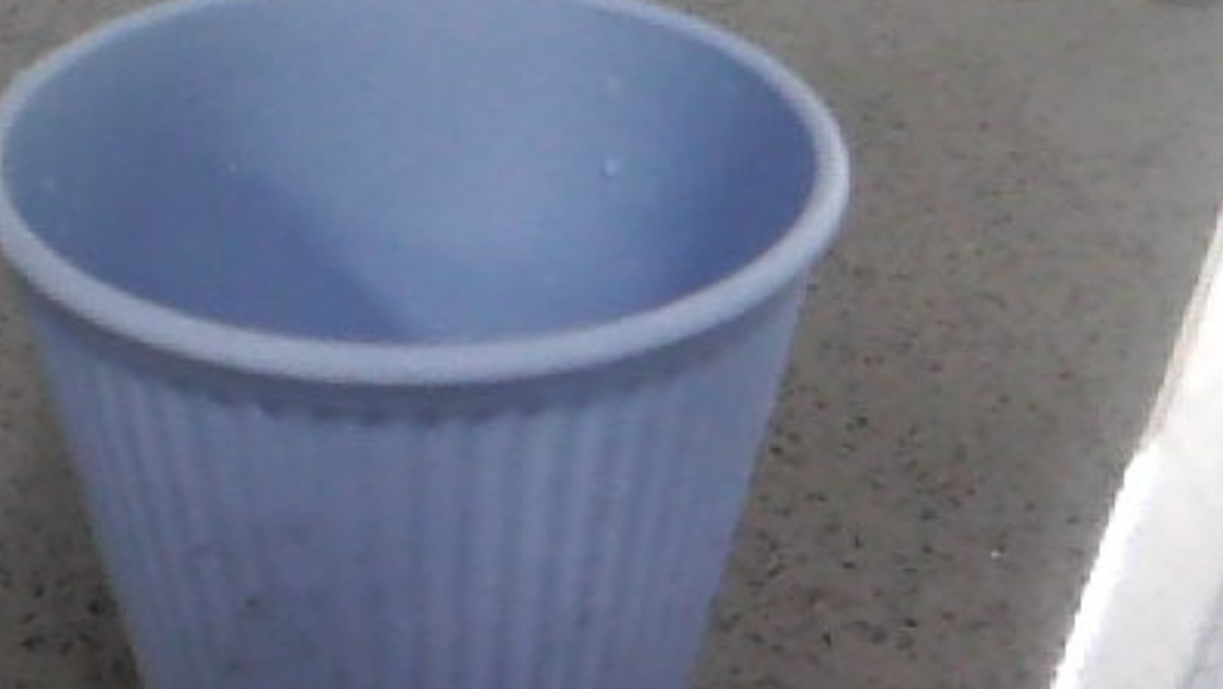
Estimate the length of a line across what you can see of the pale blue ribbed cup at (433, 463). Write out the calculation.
Physical span ~ 6.9 cm
Edges: (113, 576), (790, 339)
Span in pixels = sqrt((790 - 113)**2 + (576 - 339)**2) = 717 px
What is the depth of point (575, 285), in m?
0.185
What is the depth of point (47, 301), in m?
0.126
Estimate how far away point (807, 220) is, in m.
0.132
